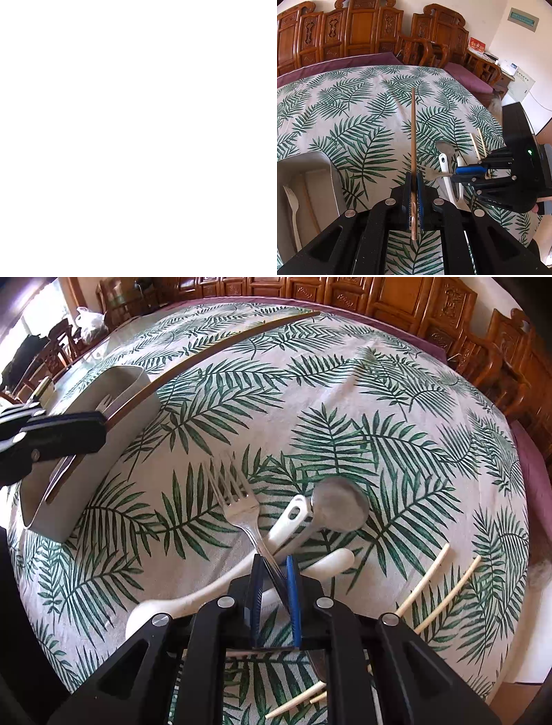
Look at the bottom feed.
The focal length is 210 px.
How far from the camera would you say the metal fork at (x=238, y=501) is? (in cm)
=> 15.4 cm
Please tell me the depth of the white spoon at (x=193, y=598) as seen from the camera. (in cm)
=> 11.7 cm
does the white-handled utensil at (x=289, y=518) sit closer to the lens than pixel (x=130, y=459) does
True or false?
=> true
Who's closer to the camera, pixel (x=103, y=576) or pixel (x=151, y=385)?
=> pixel (x=151, y=385)
